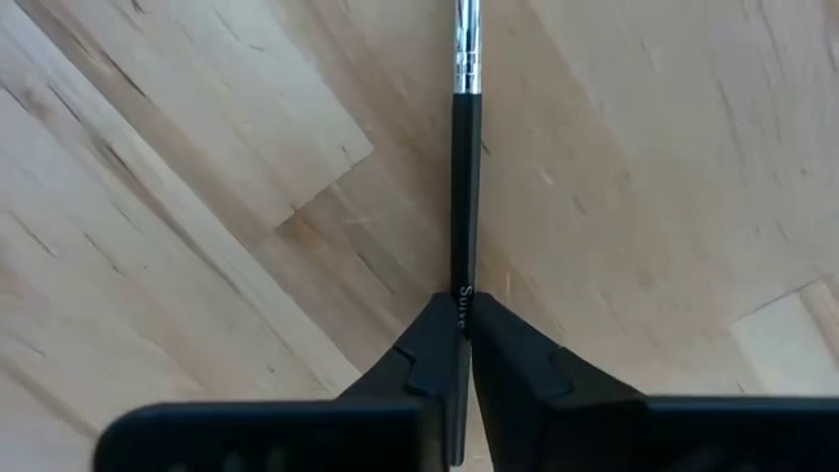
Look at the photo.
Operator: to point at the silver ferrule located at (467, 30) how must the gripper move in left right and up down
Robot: left 0.003 metres / up 0.064 metres
